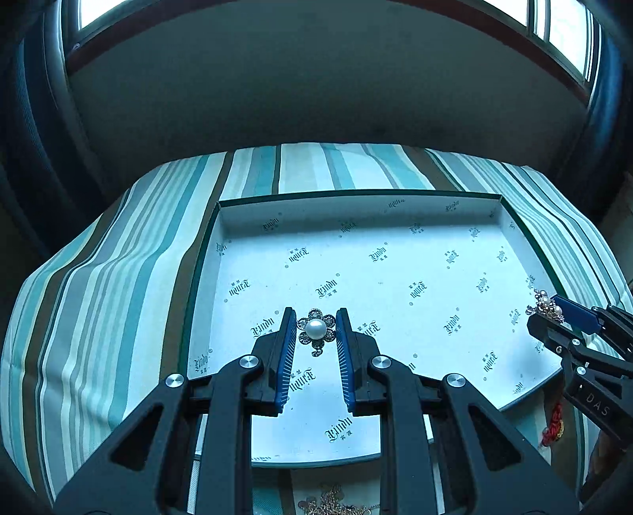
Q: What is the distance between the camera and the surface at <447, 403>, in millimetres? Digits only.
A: 56
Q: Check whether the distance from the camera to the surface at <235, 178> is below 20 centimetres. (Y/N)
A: N
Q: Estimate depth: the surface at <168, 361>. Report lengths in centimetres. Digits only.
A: 15.1
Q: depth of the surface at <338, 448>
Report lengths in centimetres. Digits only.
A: 11.8
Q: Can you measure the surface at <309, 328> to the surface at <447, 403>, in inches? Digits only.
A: 3.0
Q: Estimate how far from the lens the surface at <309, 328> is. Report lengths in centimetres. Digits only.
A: 11.7
